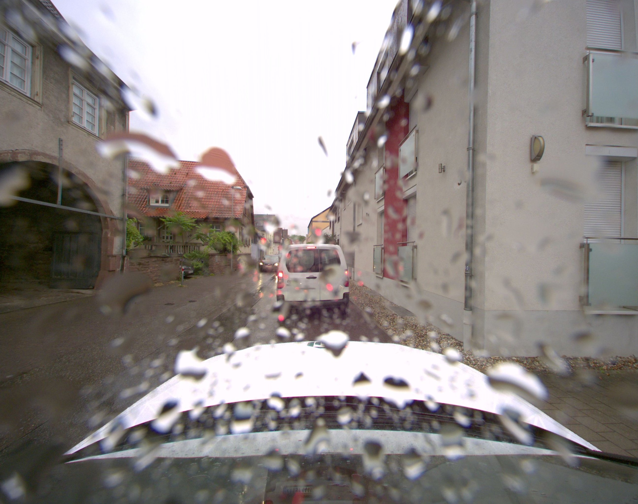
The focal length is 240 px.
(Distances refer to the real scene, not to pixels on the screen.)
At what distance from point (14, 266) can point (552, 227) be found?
48.6 ft

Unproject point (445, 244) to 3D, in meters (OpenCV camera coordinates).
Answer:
(2.41, -0.12, 4.70)

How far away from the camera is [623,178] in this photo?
3.95 metres

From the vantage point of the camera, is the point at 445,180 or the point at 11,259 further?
the point at 11,259

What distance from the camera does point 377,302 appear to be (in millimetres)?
7709

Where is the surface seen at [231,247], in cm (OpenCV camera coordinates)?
(-670, -25, 1741)

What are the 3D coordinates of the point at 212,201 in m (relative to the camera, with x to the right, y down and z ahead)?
(-9.24, -4.06, 19.88)

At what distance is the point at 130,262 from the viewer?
9.22 m

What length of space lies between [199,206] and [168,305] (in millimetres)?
14711

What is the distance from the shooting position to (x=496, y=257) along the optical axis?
12.2 feet

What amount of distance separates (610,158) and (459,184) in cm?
227

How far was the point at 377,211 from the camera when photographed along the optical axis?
30.7ft

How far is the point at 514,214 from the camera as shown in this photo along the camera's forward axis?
12.2 feet

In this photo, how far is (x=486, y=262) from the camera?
3.71 m

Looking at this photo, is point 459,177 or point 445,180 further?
point 445,180

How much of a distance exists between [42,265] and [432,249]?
40.6 feet

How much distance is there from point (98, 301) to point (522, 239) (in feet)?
33.8

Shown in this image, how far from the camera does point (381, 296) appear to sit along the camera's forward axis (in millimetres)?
8455

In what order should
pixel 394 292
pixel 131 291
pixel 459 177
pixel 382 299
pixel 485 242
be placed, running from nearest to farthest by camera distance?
pixel 485 242
pixel 459 177
pixel 394 292
pixel 382 299
pixel 131 291

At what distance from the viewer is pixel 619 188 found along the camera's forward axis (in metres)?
3.98

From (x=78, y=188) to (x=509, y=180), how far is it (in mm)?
12448

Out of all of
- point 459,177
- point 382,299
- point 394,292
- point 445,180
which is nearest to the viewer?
point 459,177

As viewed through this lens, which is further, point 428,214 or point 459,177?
point 428,214
